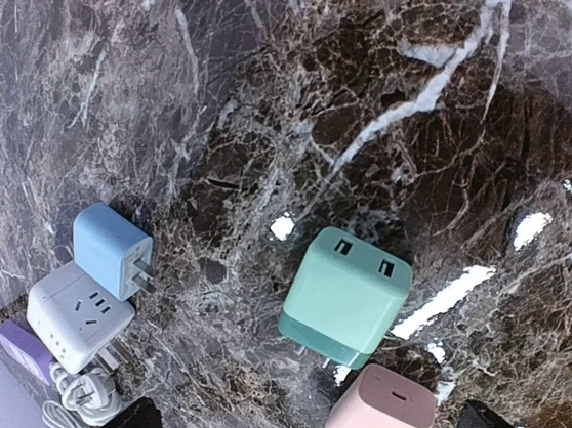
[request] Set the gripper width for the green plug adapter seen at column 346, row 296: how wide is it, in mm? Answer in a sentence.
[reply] A grasp on the green plug adapter seen at column 346, row 296 requires a jaw opening of about 39 millimetres.
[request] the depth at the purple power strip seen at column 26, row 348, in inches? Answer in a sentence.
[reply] The purple power strip seen at column 26, row 348 sits 13.5 inches from the camera.
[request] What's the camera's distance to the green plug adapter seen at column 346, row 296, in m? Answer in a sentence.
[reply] The estimated depth of the green plug adapter seen at column 346, row 296 from the camera is 0.125 metres.
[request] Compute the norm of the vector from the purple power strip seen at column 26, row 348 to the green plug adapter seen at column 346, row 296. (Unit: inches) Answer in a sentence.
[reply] The segment joining the purple power strip seen at column 26, row 348 and the green plug adapter seen at column 346, row 296 has a length of 17.9 inches.
